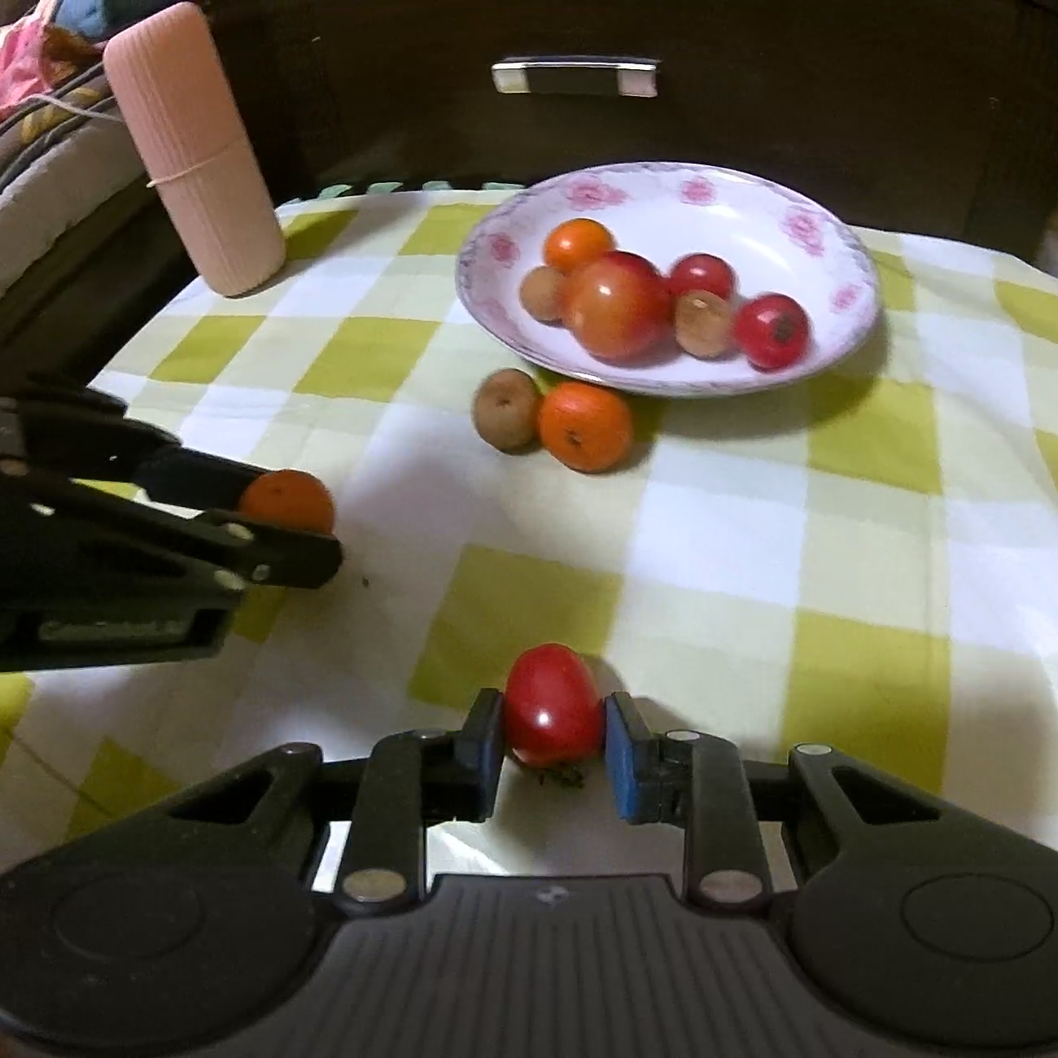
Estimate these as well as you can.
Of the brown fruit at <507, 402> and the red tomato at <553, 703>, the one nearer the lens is the red tomato.
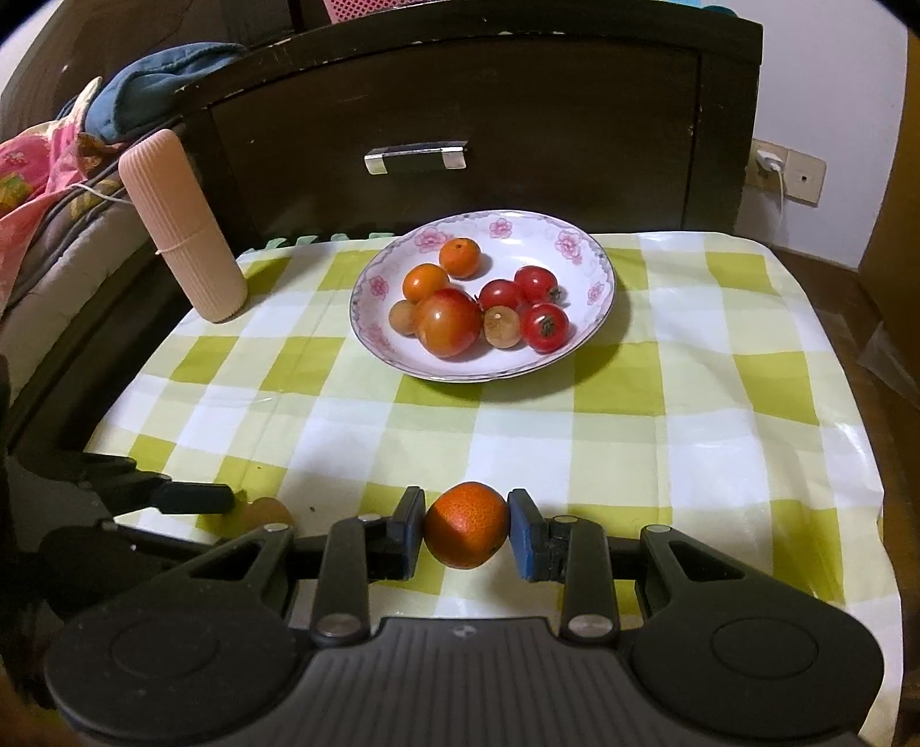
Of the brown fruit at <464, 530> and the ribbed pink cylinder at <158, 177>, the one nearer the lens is the brown fruit.
